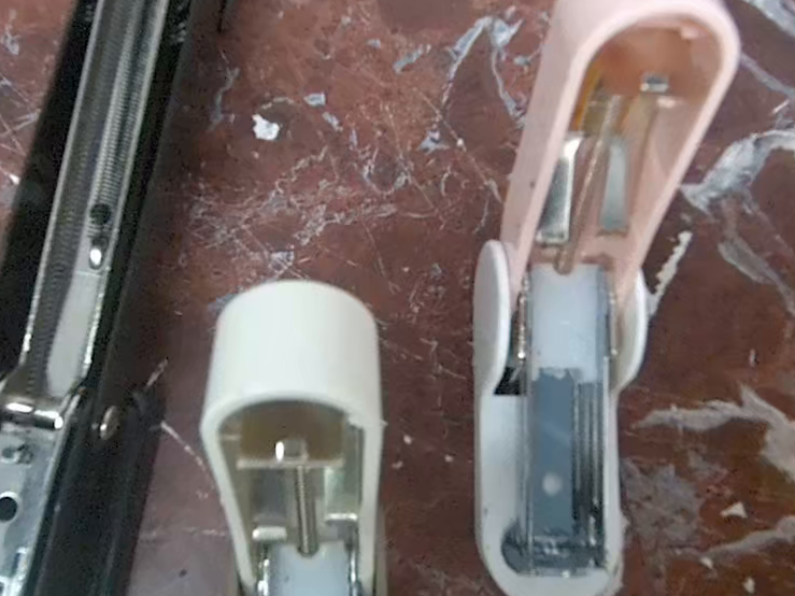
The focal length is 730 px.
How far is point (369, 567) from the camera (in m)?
0.12
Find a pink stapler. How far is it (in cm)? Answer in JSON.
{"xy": [644, 46], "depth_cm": 9.7}
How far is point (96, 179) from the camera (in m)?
0.13
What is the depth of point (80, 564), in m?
0.13
